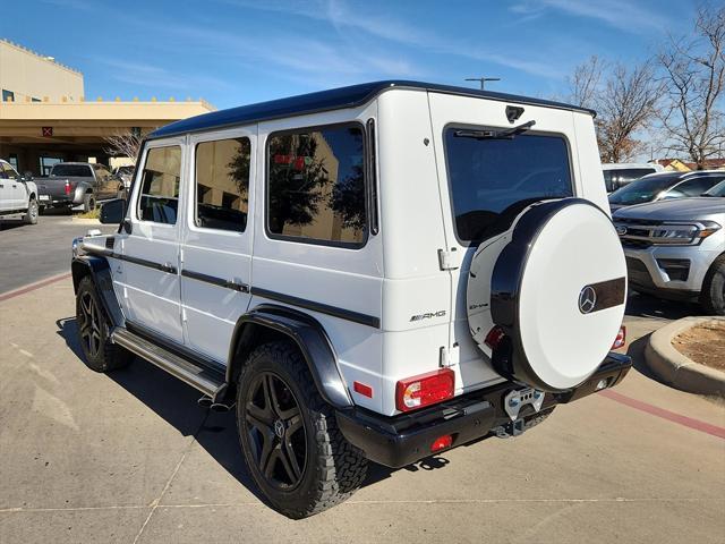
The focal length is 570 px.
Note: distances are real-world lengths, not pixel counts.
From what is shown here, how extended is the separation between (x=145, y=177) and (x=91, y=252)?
1.21 meters

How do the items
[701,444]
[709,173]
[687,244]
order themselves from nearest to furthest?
[701,444]
[687,244]
[709,173]

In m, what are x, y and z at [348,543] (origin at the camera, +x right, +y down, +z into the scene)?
(-0.07, 1.29, 2.72)

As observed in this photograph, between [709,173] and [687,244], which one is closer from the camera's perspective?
[687,244]

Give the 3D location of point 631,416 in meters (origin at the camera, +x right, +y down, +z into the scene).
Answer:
(1.96, 1.05, 4.18)

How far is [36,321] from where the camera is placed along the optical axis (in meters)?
6.73

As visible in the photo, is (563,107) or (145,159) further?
(145,159)

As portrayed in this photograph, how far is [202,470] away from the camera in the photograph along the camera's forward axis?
11.1 feet

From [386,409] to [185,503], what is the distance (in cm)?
139

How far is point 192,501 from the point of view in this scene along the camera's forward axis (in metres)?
3.07

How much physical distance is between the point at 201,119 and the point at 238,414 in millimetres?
1808

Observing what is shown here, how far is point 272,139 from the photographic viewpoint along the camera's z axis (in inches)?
116

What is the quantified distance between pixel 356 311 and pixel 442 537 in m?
1.23

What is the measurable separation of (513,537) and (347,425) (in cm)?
106

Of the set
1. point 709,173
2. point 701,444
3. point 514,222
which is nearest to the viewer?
point 514,222

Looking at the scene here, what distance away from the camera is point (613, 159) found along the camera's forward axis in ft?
82.0

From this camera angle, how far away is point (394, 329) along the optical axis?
2.35 m

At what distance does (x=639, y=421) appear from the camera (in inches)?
161

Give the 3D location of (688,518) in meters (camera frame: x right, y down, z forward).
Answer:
(1.66, 1.26, 2.92)

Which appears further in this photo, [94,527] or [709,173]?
[709,173]

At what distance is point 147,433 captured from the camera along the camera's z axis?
389cm

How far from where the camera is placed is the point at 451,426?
2.46 metres

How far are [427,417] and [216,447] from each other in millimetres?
1813
